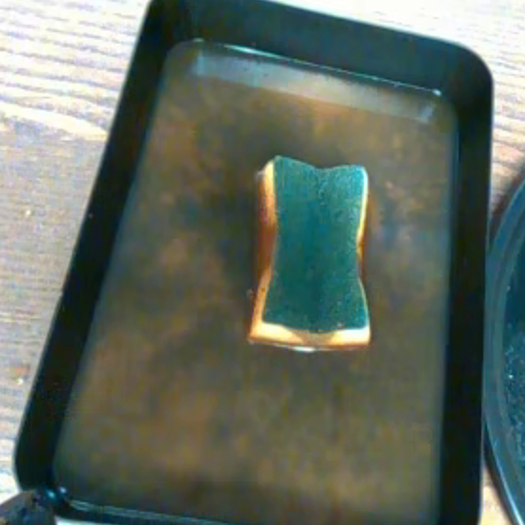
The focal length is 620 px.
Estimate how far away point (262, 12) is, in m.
0.324
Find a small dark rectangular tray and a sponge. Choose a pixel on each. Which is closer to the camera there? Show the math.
Small dark rectangular tray: pixel (256, 25), depth ~ 33.3 cm
Sponge: pixel (311, 306), depth ~ 28.0 cm
Depths: 28.0 < 33.3
Closer to the camera: sponge
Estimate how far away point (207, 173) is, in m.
0.324
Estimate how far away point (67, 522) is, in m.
0.248
